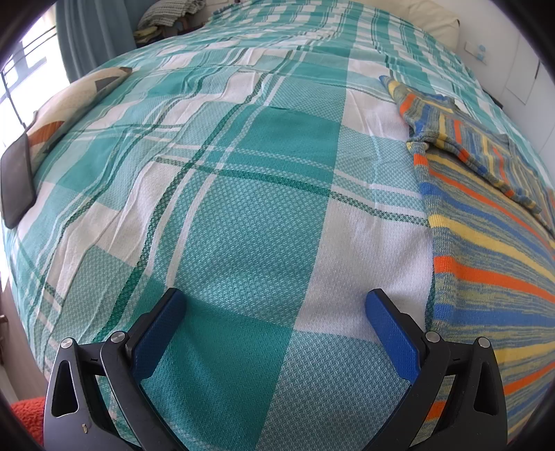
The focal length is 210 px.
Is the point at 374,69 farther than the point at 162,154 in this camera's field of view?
Yes

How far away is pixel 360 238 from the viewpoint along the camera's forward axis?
10.3cm

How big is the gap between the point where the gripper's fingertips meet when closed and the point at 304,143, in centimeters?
10.1

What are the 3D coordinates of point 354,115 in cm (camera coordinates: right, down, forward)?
(7.5, -10.8, 17.0)

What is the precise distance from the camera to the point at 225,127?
0.155 meters

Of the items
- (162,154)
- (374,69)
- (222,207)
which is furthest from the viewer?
(374,69)

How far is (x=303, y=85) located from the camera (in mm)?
195

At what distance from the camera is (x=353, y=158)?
0.454ft

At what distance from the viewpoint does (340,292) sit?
0.090 metres

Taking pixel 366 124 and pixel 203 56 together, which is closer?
pixel 366 124

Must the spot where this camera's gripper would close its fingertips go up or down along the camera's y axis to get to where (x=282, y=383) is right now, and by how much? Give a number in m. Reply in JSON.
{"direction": "down", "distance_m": 0.028}

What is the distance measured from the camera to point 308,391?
0.225 feet

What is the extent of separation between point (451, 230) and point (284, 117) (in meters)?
0.152

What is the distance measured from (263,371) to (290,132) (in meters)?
0.155

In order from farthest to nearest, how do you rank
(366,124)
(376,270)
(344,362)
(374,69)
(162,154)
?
(374,69), (366,124), (162,154), (376,270), (344,362)

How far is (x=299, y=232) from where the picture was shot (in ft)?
0.348

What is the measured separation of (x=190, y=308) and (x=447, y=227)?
145 millimetres

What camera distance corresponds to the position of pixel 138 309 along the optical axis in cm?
8.6

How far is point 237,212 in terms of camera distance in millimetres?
113

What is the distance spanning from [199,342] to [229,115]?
0.560ft

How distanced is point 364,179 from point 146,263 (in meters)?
0.139

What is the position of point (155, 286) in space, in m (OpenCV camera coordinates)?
(-0.059, 0.028, 0.092)

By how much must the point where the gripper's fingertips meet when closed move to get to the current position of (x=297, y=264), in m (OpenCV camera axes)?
(0.011, -0.019, -0.033)

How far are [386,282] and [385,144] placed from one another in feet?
0.393

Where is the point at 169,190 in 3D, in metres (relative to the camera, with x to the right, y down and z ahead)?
(-0.067, -0.025, 0.124)

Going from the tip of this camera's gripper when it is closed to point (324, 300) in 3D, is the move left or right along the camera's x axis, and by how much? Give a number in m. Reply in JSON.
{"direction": "right", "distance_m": 0.022}

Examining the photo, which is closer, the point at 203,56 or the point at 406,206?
the point at 406,206
